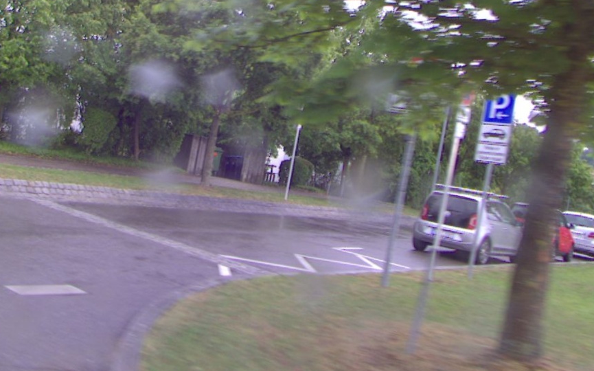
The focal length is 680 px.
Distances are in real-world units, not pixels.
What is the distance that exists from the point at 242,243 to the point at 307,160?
22920 millimetres

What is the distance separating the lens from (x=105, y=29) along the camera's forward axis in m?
20.9

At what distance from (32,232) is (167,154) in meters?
16.8

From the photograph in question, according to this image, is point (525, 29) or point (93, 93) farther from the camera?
point (93, 93)

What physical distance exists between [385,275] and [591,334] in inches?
120

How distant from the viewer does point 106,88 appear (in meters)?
21.7

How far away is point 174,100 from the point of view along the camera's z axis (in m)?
16.6

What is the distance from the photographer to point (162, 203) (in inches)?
635

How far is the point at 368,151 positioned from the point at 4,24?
12.7 metres

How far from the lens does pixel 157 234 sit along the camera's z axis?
37.1ft

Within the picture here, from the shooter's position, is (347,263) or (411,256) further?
(411,256)

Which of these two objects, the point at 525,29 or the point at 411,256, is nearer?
the point at 525,29

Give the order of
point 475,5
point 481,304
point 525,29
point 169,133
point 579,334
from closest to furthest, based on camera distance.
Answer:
point 475,5
point 525,29
point 579,334
point 481,304
point 169,133

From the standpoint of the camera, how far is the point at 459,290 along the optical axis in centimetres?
1027

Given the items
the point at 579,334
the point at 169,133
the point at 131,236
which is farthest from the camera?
the point at 169,133

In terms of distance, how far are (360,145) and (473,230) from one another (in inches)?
343

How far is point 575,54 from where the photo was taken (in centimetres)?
558

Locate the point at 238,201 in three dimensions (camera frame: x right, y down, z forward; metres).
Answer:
(-1.64, 0.44, 18.78)

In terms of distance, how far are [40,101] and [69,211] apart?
9.86 m

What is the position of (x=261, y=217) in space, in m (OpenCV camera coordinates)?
(-0.93, 0.78, 17.41)

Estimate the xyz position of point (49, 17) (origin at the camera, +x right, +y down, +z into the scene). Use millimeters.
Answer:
(-7147, -4657, 18570)

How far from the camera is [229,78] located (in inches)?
750

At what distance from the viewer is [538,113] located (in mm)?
7719
